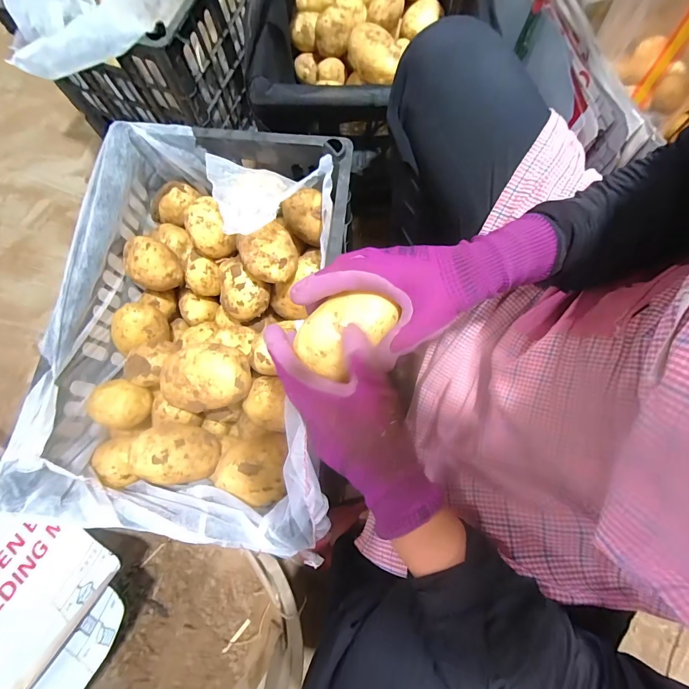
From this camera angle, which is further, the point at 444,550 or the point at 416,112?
the point at 416,112

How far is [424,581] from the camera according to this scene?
0.755 feet

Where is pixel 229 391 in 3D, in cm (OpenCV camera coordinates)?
(-13.4, 5.4, 41.8)

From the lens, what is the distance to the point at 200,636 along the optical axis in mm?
559

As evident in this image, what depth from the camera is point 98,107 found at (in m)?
0.719

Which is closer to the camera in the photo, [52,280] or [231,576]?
[231,576]

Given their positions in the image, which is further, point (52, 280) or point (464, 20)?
point (52, 280)

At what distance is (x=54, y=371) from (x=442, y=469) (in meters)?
0.444

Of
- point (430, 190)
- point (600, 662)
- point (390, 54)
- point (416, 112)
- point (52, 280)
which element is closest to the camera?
point (600, 662)

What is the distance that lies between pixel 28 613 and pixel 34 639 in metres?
0.034

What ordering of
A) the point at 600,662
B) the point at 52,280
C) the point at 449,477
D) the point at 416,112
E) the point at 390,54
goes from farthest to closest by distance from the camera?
the point at 52,280
the point at 390,54
the point at 416,112
the point at 449,477
the point at 600,662

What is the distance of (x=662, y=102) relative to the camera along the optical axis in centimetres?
71.3

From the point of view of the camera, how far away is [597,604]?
266mm

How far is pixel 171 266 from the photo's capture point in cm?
48.7

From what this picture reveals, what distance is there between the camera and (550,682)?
0.662 ft

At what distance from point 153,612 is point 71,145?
969mm

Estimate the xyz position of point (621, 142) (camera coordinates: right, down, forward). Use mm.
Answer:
(356, -259, 460)

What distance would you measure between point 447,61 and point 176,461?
527 mm

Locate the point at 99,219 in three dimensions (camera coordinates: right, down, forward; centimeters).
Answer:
(-31.1, -15.8, 45.4)

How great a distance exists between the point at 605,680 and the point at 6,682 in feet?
2.084

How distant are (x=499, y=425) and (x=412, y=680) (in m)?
0.228

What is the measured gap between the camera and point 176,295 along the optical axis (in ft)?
1.812

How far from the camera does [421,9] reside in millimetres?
694
